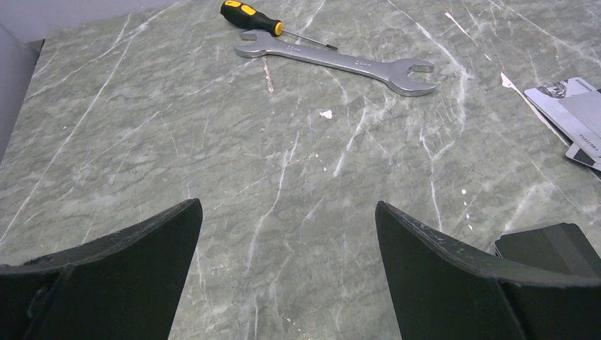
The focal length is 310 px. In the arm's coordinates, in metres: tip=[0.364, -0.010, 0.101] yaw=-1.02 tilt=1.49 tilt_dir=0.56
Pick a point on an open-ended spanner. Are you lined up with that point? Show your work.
Open-ended spanner: at (391, 72)
Going straight down, the gripper lands at: (304, 263)
Offset right in the picture ~ 0.089 m
Offset up in the picture ~ 0.186 m
Picture right, in the arm's axes = (cos(yaw), sin(yaw)) = (cos(-1.02), sin(-1.02)) = (0.523, -0.852)
Picture up, in the arm's axes = (-sin(yaw), cos(yaw)) = (0.852, 0.523)
Move = offset right * picture right + offset up * picture up = 0.089 * (0.523, -0.852) + 0.186 * (0.852, 0.523) = (0.205, 0.021) m
Target = tip + move = (0.364, -0.010) + (0.205, 0.021) = (0.569, 0.011) m
Distance to move = sqrt(0.205**2 + 0.021**2) = 0.206 m
Lined up (within 0.02 m)? 0.206 >= 0.02, so no
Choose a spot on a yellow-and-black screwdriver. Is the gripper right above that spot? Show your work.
Yellow-and-black screwdriver: at (241, 14)
Going straight down, the gripper lands at: (304, 263)
Offset right in the picture ~ -0.072 m
Offset up in the picture ~ 0.286 m
Picture right, in the arm's axes = (cos(yaw), sin(yaw)) = (cos(-1.02), sin(-1.02)) = (0.523, -0.852)
Picture up, in the arm's axes = (-sin(yaw), cos(yaw)) = (0.852, 0.523)
Move = offset right * picture right + offset up * picture up = -0.072 * (0.523, -0.852) + 0.286 * (0.852, 0.523) = (0.206, 0.211) m
Target = tip + move = (0.364, -0.010) + (0.206, 0.211) = (0.570, 0.201) m
Distance to move = sqrt(0.206**2 + 0.211**2) = 0.295 m
Lined up (within 0.02 m)? 0.295 >= 0.02, so no
